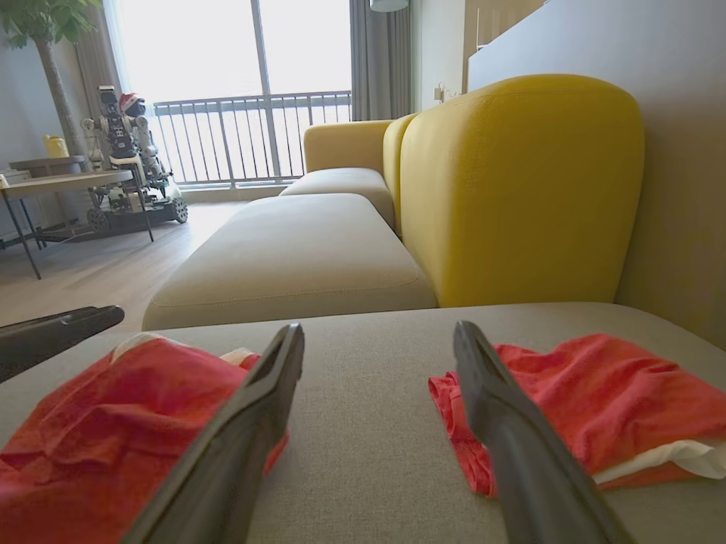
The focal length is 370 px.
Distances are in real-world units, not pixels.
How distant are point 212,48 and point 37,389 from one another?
3440 mm

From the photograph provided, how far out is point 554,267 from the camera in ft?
1.96

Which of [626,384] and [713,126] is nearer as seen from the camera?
[626,384]

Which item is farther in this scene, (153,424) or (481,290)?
(481,290)

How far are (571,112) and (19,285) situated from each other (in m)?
2.27

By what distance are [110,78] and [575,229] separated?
11.604ft

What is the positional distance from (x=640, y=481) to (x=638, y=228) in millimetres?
472

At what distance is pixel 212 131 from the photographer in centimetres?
329.2

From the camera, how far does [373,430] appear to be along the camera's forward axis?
28.6 centimetres

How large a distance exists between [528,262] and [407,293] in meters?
0.22

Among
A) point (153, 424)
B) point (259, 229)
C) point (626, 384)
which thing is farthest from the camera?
point (259, 229)

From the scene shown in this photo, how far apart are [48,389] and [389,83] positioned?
3.12m

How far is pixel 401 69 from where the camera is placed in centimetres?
293.1

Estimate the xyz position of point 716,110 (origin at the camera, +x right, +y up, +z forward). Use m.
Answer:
(0.434, 0.199, 0.432)

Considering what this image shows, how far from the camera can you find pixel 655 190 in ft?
1.76

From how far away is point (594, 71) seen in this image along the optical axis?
0.68 metres

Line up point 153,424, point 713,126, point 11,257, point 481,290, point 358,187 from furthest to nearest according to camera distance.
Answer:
point 11,257 → point 358,187 → point 481,290 → point 713,126 → point 153,424

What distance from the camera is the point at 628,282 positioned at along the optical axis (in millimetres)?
596

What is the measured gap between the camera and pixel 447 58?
1841mm

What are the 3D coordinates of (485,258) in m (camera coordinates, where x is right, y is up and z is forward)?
(0.205, 0.021, 0.620)

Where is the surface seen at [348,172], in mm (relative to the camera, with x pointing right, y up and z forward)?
(-78, 551, 2101)

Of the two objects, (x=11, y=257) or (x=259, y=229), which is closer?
(x=259, y=229)

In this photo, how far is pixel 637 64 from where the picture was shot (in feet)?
1.85
